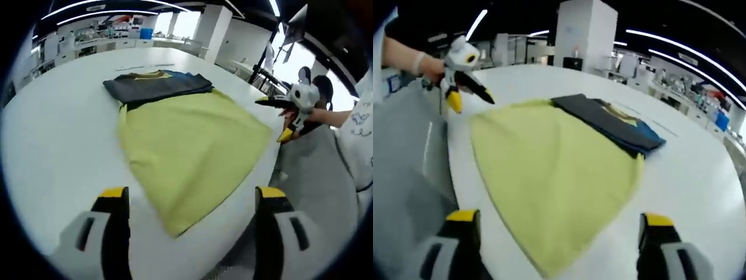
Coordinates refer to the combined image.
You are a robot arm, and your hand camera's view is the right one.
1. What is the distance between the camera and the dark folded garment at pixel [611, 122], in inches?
12.9 inches, roughly.
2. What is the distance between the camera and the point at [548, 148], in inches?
9.1 inches, roughly.
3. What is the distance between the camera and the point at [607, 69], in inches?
93.6 inches, roughly.
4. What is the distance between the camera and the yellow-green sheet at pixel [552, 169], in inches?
7.6 inches, roughly.
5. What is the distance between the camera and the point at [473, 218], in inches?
3.0 inches, roughly.
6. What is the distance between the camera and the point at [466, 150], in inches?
8.5 inches, roughly.
